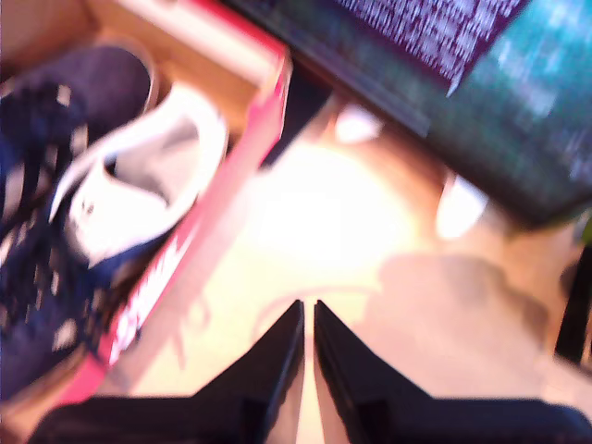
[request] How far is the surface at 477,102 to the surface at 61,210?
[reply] 10 inches
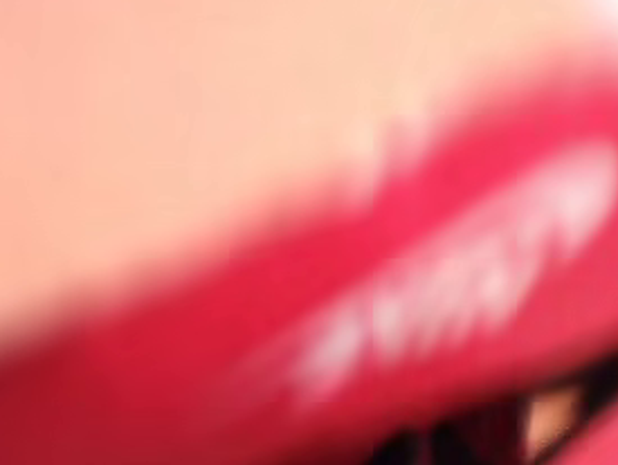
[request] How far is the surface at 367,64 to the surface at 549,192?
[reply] 2 inches
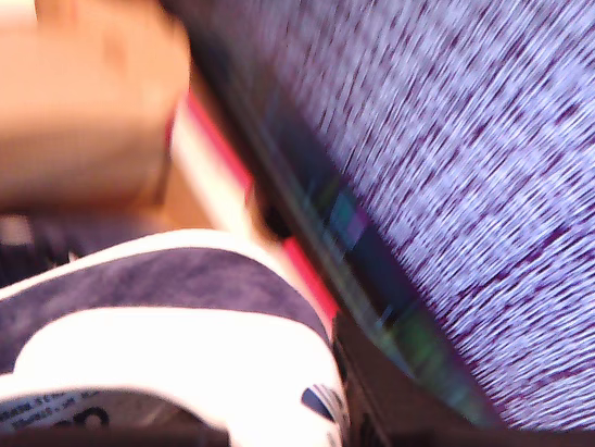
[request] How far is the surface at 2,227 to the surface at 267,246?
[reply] 7 inches
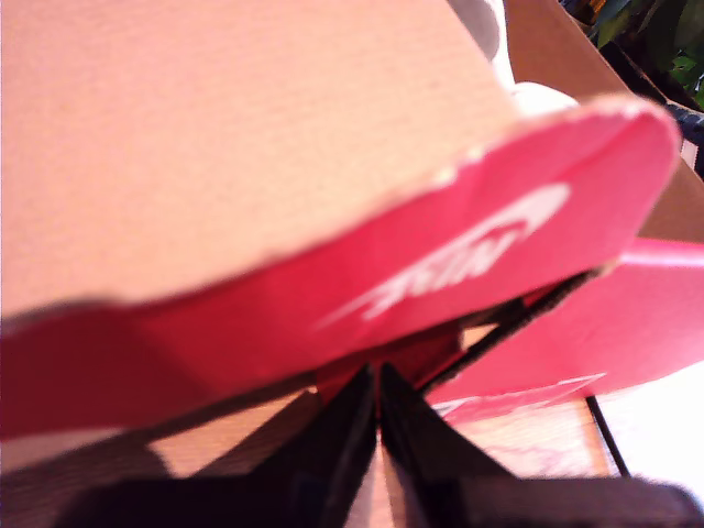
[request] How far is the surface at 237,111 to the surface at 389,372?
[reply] 3 inches
